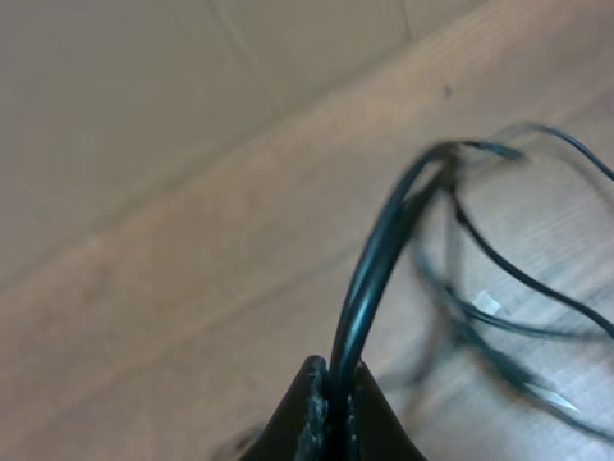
Checking the spot at pixel x=160, y=434 against the spot at pixel x=595, y=382, the one with less depth is the spot at pixel x=595, y=382.
Checking the spot at pixel x=376, y=348 against the spot at pixel x=13, y=342, the one with less depth is the spot at pixel x=376, y=348.
Checking the spot at pixel x=360, y=141 against the spot at pixel x=122, y=210, the one with less depth is the spot at pixel x=360, y=141.
A straight line from the spot at pixel x=360, y=141 to the spot at pixel x=595, y=382 would be 25.2 cm long.
